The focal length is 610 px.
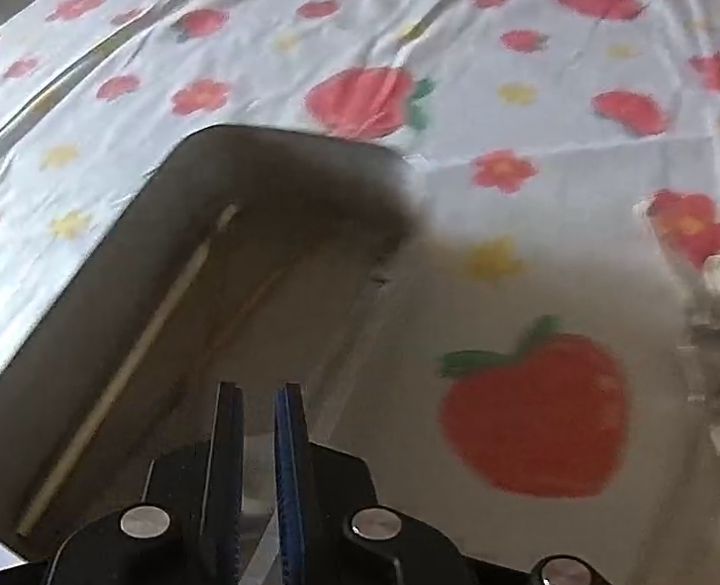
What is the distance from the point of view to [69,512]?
0.704ft

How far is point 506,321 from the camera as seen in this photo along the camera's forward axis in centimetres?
26.3

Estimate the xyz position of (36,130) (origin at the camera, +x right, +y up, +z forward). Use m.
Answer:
(-0.234, 0.119, 0.390)

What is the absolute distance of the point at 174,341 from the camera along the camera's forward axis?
0.266 m

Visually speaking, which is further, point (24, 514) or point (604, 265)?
point (604, 265)

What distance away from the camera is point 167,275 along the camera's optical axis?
10.99 inches

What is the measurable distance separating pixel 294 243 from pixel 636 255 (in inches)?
6.71

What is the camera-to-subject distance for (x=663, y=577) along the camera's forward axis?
7.35 inches

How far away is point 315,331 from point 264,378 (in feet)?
0.102

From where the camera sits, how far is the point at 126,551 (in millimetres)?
71

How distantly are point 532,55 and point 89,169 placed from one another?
30.9 cm

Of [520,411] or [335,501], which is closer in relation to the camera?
[335,501]

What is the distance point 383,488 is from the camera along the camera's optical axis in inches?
8.66

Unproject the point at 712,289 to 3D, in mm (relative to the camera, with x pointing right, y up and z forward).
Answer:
(173, -1, 262)

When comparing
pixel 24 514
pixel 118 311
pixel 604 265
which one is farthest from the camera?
pixel 604 265

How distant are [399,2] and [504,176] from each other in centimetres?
22.7

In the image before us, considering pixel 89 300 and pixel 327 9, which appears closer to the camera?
pixel 89 300

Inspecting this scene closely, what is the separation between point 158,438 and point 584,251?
0.694 ft

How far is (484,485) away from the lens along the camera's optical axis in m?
0.218

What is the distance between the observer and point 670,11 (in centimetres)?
43.5

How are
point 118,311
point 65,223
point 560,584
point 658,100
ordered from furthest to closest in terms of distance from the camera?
point 658,100
point 65,223
point 118,311
point 560,584

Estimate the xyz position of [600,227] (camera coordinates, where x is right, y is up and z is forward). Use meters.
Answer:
(0.123, 0.031, 0.292)

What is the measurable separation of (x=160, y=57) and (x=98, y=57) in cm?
6.5
